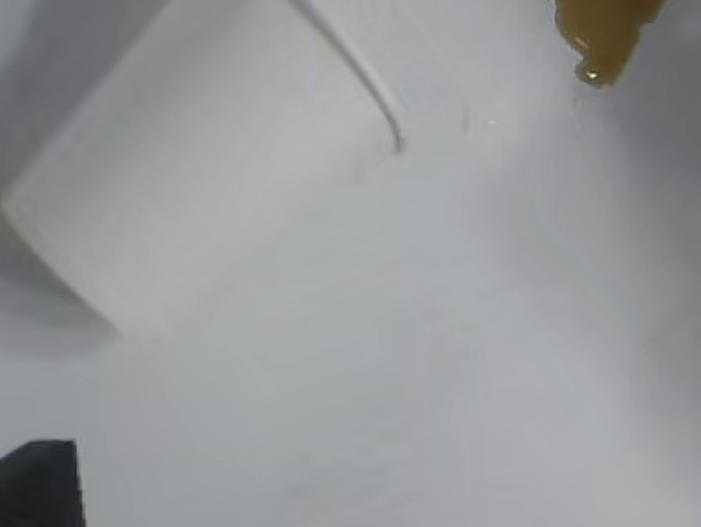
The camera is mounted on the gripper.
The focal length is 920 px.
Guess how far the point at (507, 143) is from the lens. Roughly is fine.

11 inches

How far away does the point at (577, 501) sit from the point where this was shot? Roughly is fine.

12 inches

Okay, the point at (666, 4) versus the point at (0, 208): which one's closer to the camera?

the point at (0, 208)

